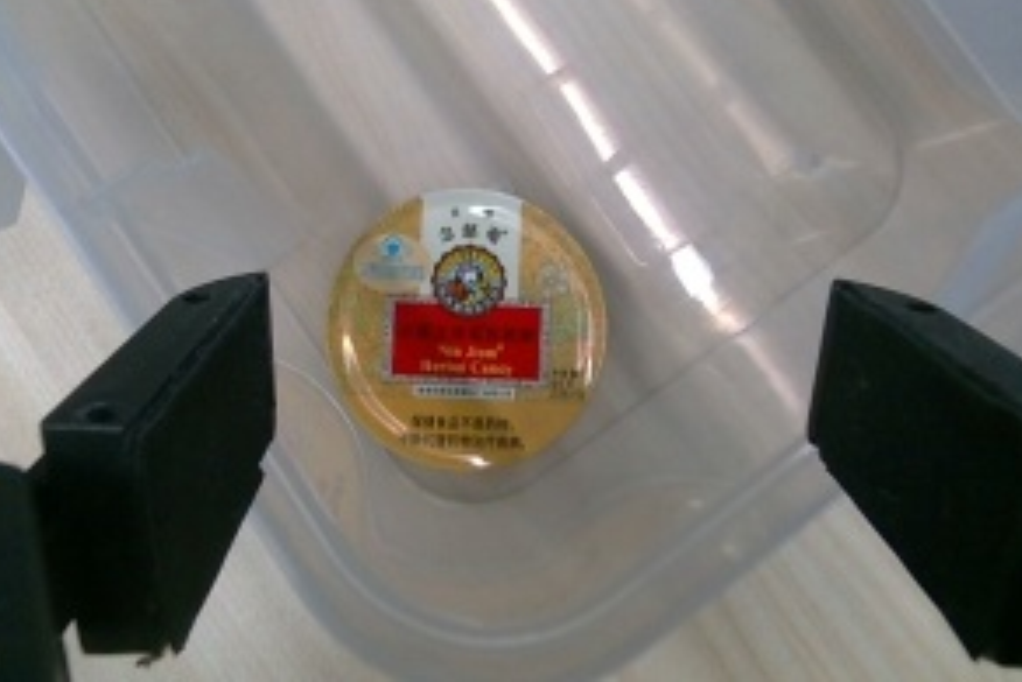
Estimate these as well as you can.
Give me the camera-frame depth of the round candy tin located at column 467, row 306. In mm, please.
189 millimeters.
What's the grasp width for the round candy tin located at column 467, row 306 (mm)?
68 millimeters, roughly.
